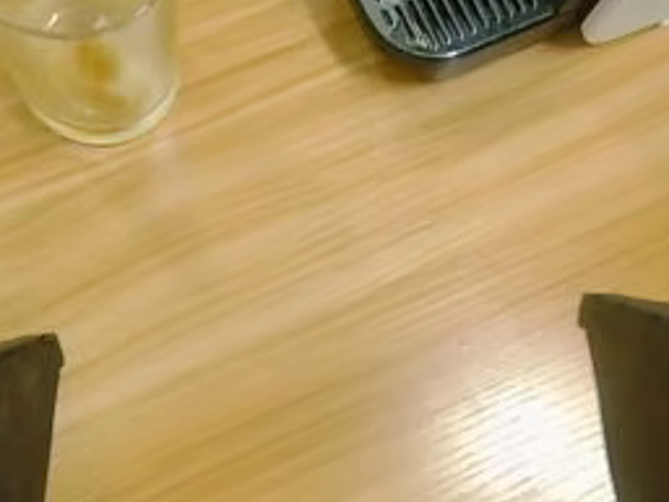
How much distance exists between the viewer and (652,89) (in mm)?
374

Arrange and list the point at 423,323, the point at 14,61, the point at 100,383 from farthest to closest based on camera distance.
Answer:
the point at 423,323, the point at 100,383, the point at 14,61

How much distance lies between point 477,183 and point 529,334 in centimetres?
6.9

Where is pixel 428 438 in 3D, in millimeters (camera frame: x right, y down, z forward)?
(39, 77, 312)

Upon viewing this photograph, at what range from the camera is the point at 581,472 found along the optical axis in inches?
12.50

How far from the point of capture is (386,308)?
0.325 meters

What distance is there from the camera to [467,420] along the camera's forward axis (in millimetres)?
317

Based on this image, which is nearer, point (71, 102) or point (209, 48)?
point (71, 102)

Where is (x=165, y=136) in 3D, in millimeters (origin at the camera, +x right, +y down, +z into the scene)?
(-70, -46, 332)

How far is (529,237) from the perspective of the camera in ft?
1.130

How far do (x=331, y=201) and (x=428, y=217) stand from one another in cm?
4.2

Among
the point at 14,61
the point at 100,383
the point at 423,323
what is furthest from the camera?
the point at 423,323

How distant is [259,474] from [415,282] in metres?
0.104

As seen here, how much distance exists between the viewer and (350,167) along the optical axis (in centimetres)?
34.1

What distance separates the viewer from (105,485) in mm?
287

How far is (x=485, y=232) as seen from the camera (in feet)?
1.122

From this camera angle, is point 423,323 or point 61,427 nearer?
point 61,427

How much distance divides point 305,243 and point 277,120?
54mm

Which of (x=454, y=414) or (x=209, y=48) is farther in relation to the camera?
(x=209, y=48)

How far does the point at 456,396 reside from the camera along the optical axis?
319mm

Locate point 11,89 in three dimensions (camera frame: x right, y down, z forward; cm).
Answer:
(-13.1, -6.4, 32.8)

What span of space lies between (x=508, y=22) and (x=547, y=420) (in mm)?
166

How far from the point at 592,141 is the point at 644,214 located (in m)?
0.040
